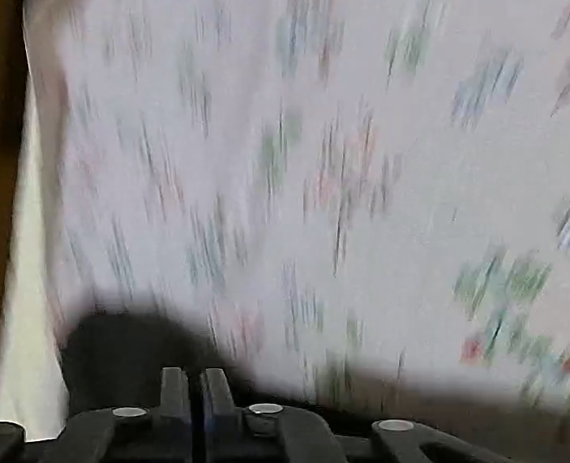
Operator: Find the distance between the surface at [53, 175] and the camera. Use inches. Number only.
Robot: 17.9
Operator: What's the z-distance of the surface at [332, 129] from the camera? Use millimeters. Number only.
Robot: 224
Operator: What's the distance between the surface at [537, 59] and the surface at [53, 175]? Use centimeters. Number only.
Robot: 39.4
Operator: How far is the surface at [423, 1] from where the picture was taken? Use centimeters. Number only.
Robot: 18.5
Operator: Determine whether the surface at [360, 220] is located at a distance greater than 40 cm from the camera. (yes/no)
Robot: no
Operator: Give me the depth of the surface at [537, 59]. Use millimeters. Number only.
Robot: 153
